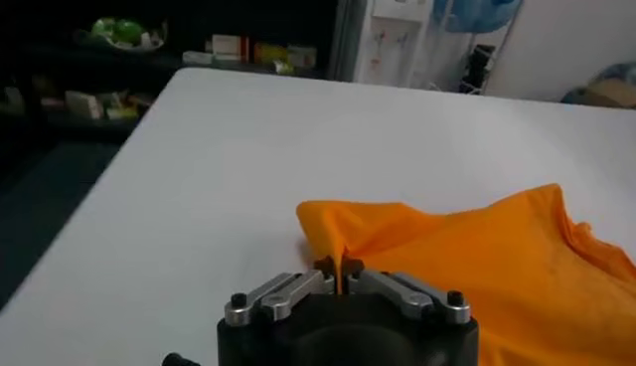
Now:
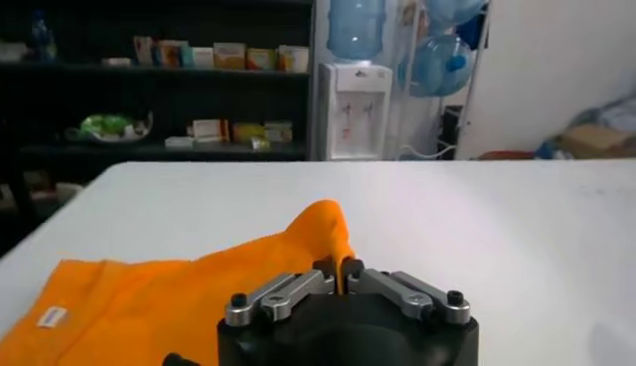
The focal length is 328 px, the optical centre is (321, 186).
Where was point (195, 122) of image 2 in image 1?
[214, 37]
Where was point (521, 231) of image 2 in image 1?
[600, 171]
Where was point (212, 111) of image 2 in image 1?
[232, 27]
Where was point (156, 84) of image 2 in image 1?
out of view
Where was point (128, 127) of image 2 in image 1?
[144, 35]
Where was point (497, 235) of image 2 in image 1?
[579, 172]
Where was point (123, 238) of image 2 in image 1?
[225, 142]
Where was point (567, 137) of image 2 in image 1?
[591, 91]
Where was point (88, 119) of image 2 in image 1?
[100, 21]
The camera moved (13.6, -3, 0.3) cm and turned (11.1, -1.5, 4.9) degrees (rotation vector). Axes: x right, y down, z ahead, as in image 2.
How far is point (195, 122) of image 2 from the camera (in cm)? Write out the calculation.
Match in image 1: (214, 37)
Lens distortion: small
With the camera's turn undone = (214, 37) rotated by (-11.1, 1.5, -4.9) degrees = (221, 117)
Disparity in x = 221 - 195 = 26 px
Pixels from centre = 221 - 321 = -100 px
Depth = (focal length * move right - pixels from centre * move ahead) / disparity = (328 * 13.6 - (-100) * 0.3) / 26 = (4460.8 - (-30)) / 26 = 4490.8 / 26 = 172.7 cm
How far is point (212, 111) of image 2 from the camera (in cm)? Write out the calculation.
Match in image 1: (232, 27)
Lens distortion: small
With the camera's turn undone = (232, 27) rotated by (-11.1, 1.5, -4.9) degrees = (237, 107)
Disparity in x = 237 - 212 = 25 px
Pixels from centre = 237 - 321 = -84 px
Depth = (focal length * move right - pixels from centre * move ahead) / disparity = (328 * 13.6 - (-84) * 0.3) / 25 = (4460.8 - (-25.2)) / 25 = 4486 / 25 = 179.4 cm
